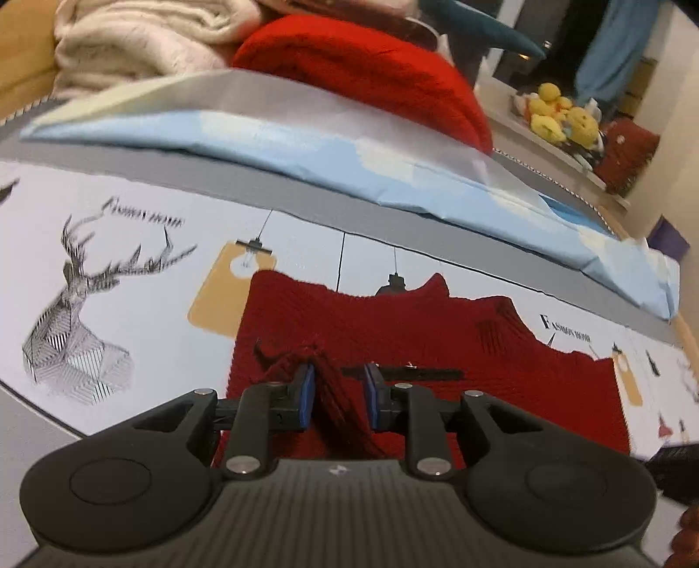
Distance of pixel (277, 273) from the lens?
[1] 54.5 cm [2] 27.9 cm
2
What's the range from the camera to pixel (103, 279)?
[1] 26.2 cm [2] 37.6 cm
1
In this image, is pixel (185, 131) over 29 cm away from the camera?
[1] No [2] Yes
2
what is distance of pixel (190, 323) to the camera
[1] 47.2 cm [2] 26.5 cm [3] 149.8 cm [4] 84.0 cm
2
